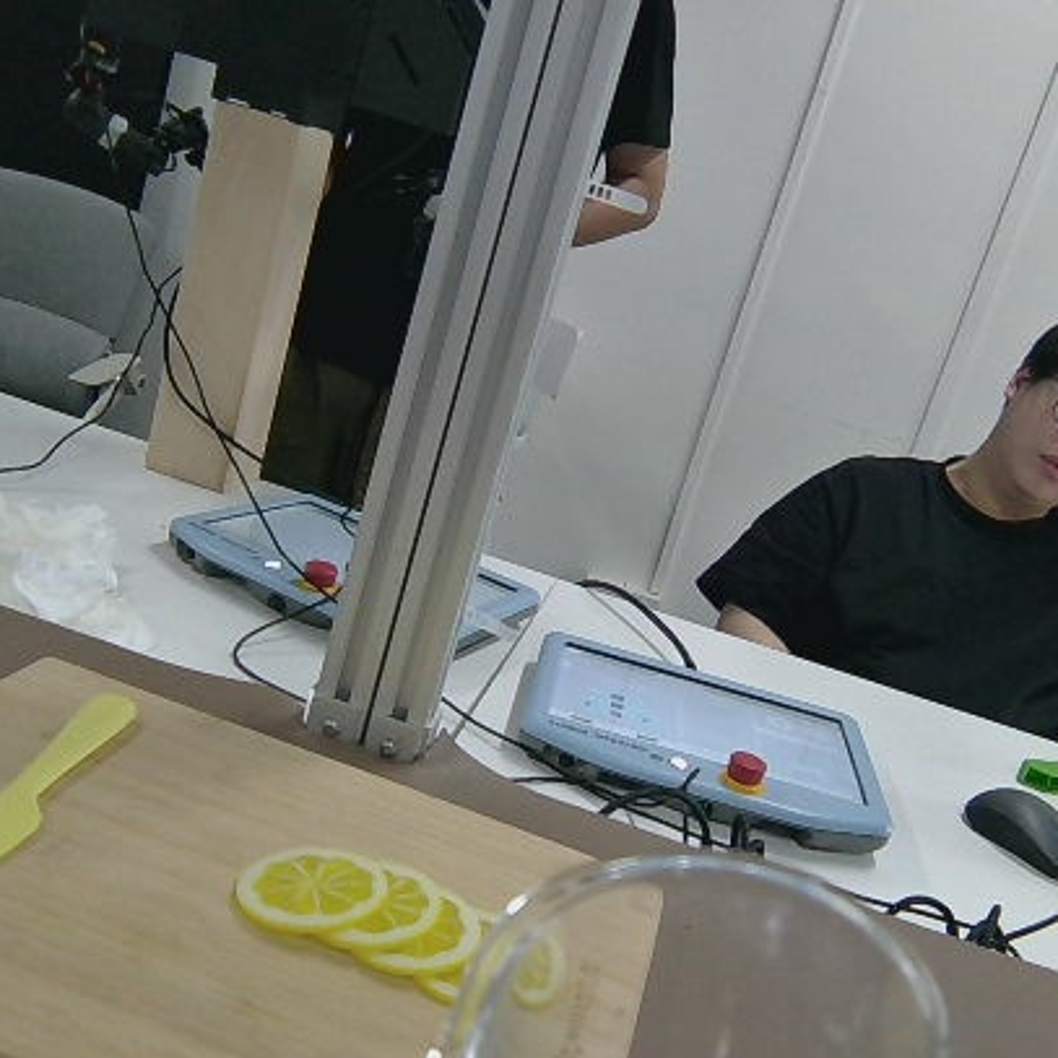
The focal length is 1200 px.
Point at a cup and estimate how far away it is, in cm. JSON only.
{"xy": [692, 1007], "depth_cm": 14.3}
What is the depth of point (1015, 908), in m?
0.912
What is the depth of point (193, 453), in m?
1.295
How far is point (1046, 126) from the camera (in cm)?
227.7
